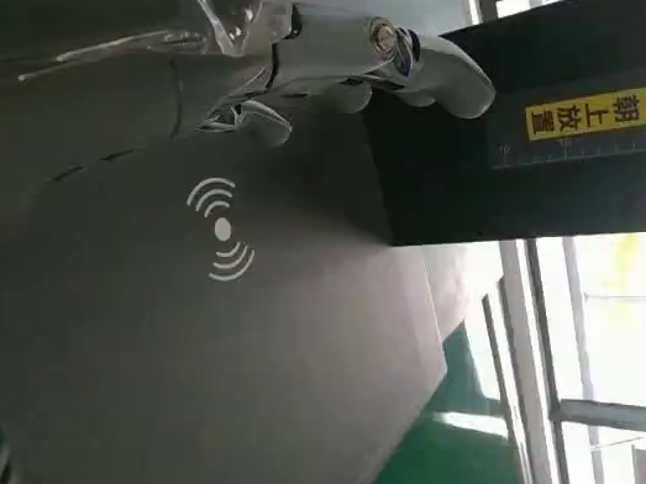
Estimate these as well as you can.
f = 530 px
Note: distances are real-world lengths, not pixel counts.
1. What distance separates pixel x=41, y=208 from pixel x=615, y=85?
approximately 30.7 centimeters
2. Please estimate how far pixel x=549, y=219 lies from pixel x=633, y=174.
approximately 6.0 centimeters
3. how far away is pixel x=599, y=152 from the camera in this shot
approximately 31.9 centimeters
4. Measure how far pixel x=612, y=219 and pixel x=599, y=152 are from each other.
approximately 4.4 centimeters
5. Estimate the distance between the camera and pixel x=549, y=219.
approximately 35.2 centimeters
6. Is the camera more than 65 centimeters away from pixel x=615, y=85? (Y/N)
N
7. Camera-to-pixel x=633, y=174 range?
approximately 31.2 centimeters
